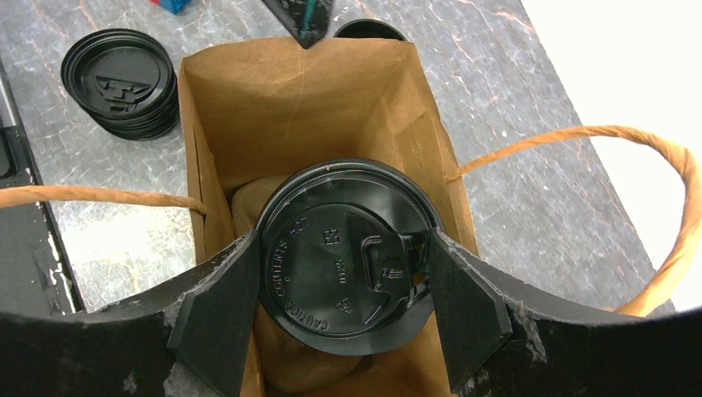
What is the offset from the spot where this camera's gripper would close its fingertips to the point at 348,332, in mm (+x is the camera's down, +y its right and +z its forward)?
(40, 1, 3)

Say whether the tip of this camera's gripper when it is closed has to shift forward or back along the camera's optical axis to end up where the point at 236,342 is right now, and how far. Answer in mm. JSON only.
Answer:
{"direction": "back", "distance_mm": 45}

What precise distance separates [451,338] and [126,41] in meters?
0.395

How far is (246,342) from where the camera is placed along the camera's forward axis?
4.51 inches

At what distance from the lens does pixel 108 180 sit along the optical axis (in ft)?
1.225

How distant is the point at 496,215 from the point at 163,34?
477mm

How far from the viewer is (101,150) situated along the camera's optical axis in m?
0.378

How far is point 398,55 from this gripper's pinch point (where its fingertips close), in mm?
102

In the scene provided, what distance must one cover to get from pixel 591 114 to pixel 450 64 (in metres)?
0.248

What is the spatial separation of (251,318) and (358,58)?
0.132 m

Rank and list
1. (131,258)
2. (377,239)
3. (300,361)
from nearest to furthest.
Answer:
(377,239), (300,361), (131,258)

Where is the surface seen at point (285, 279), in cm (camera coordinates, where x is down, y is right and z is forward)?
(3.3, -2.7, 14.9)

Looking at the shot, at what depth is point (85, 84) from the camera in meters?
0.333

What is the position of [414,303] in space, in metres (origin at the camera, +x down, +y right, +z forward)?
(0.044, 0.027, 0.149)

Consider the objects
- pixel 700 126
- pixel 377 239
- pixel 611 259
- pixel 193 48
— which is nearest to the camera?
pixel 377 239

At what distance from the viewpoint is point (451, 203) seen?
0.171m

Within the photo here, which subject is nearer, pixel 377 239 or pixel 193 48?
pixel 377 239

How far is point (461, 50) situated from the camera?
1.736 feet

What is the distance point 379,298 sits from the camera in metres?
0.149

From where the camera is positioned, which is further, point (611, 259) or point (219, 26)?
point (611, 259)

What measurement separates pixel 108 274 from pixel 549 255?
0.537 metres

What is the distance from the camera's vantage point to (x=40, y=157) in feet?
1.187

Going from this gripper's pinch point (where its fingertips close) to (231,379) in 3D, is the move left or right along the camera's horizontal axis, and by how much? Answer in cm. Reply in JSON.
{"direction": "left", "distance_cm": 3.2}

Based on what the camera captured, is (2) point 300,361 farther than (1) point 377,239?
Yes

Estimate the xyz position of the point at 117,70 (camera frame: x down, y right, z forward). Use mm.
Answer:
(-125, -223, 342)

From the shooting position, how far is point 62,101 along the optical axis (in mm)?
378

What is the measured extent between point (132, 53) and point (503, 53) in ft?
1.642
